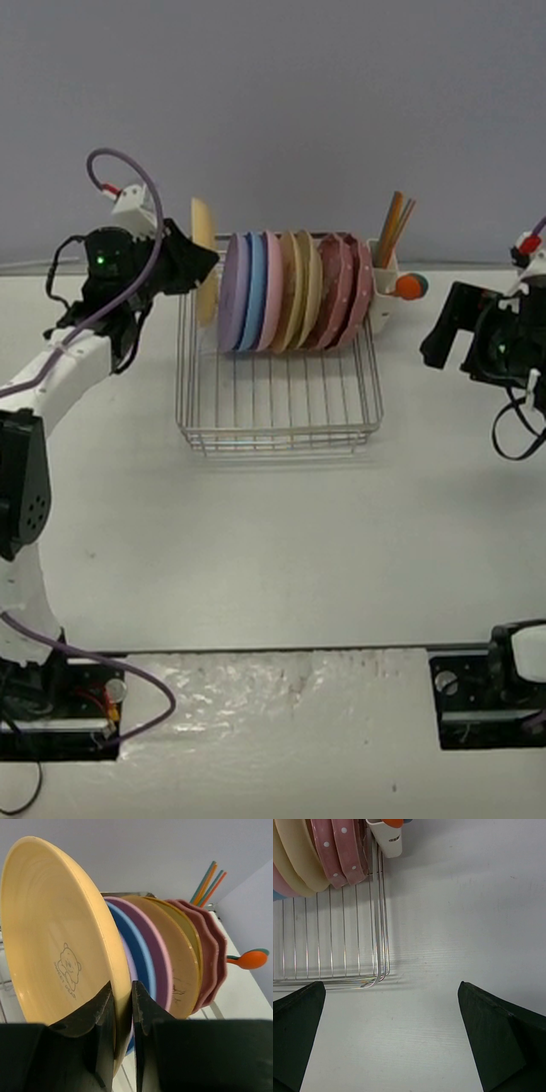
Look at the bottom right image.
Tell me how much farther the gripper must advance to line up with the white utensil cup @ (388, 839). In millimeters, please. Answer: Approximately 263 millimeters
